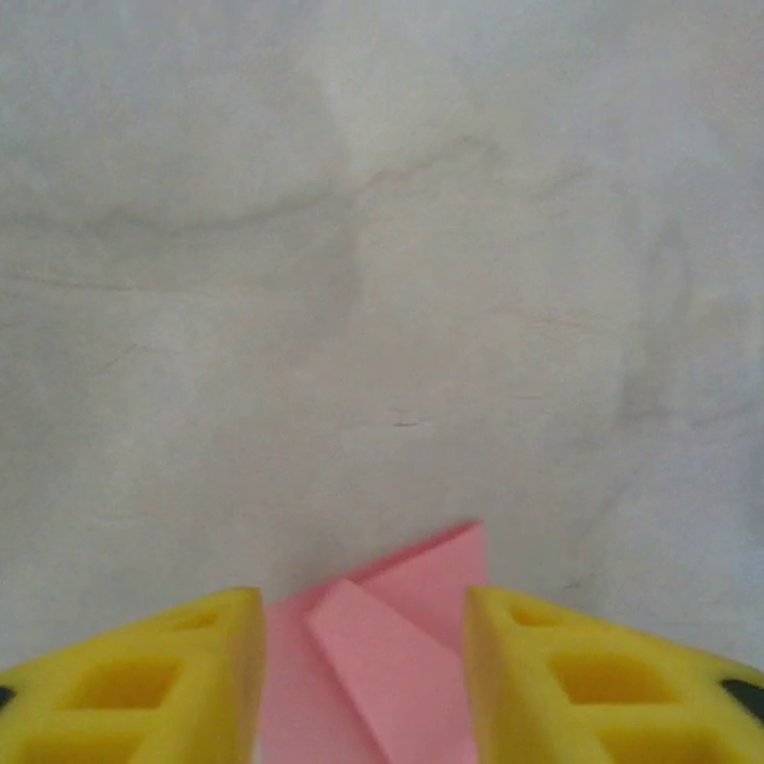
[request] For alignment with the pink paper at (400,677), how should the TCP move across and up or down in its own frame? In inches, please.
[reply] 0.6 inches right; 4.4 inches down
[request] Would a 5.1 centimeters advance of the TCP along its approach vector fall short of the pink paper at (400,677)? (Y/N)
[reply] Y
